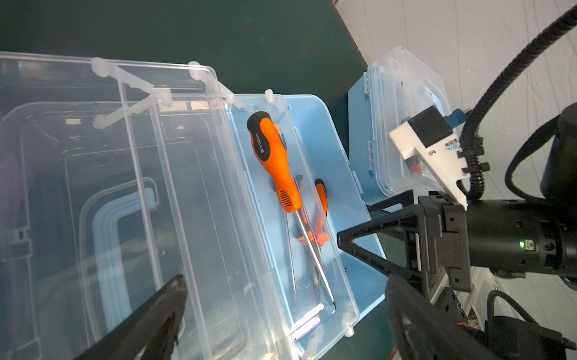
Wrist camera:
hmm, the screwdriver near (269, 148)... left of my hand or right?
left
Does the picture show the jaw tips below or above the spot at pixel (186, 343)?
above
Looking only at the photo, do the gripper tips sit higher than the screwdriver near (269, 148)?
no
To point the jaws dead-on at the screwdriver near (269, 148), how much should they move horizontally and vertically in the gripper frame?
17 millimeters to the left, 21 millimeters up
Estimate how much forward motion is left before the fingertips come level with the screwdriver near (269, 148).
129 millimeters
